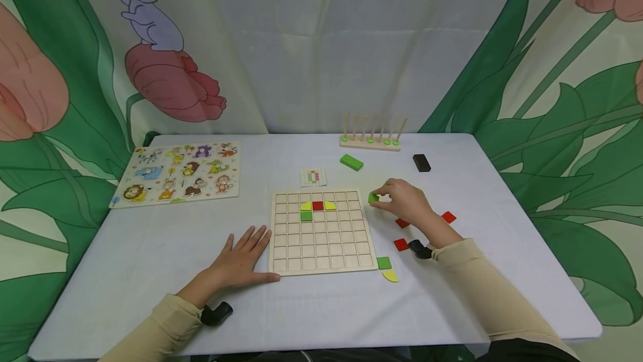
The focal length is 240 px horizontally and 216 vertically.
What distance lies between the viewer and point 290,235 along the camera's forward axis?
0.531 meters

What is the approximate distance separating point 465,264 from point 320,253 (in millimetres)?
262

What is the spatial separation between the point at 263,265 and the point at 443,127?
0.692 metres

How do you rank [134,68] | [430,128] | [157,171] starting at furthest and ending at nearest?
[430,128] → [157,171] → [134,68]

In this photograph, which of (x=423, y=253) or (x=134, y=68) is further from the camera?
(x=134, y=68)

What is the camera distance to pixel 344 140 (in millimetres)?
729

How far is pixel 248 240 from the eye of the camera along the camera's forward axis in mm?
510

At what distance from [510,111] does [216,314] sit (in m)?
0.940

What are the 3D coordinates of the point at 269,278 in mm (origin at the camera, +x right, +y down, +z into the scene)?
(-100, 208, 458)

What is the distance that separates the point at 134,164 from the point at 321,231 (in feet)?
1.804

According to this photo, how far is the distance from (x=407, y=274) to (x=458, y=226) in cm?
18.9

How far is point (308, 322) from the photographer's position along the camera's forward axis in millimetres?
428

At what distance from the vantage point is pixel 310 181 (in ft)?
2.095

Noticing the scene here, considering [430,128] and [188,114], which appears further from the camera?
[430,128]

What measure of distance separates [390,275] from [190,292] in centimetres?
36.6

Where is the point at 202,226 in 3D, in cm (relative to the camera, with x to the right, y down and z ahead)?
(-27.2, 11.5, 54.2)

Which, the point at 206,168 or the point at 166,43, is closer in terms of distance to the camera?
the point at 166,43

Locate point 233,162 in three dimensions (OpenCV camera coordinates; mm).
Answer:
(-247, -57, 668)

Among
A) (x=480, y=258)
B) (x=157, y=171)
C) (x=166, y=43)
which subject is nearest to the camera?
(x=480, y=258)

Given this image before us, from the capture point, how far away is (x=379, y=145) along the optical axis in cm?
73.2

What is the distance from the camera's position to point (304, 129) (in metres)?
0.773

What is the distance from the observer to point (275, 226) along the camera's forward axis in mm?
543

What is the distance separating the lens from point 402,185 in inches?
18.00
